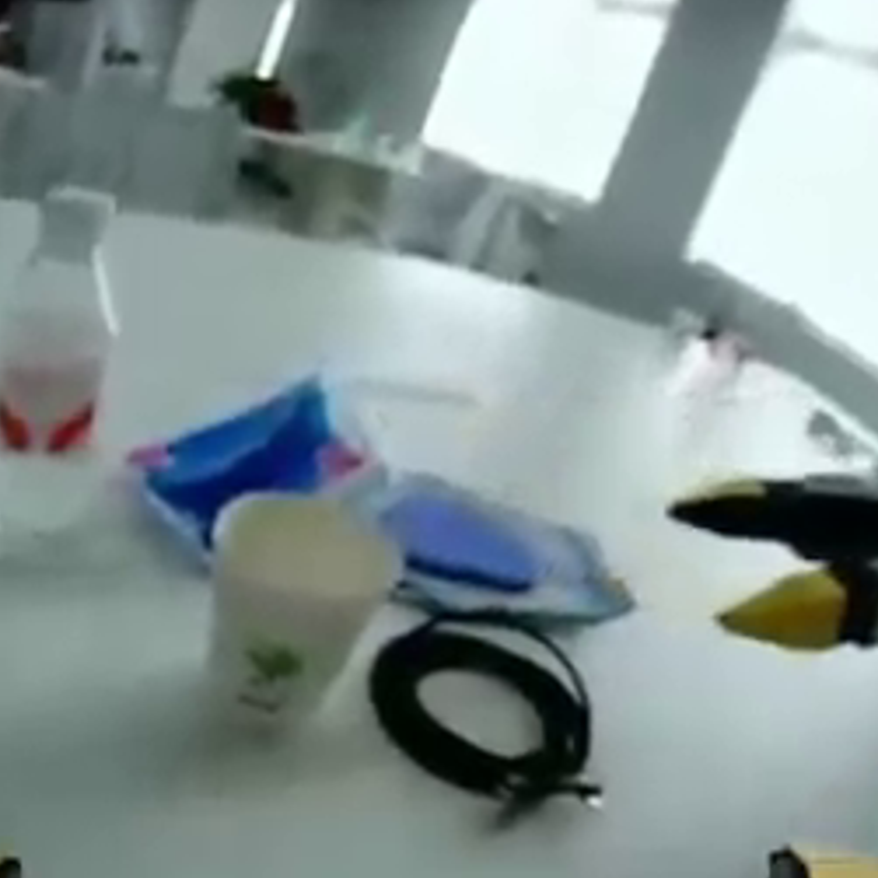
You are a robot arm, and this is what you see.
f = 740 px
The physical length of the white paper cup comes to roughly 9.0 cm.
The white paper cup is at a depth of 27.7 cm.
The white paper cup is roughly 6.0 cm across.
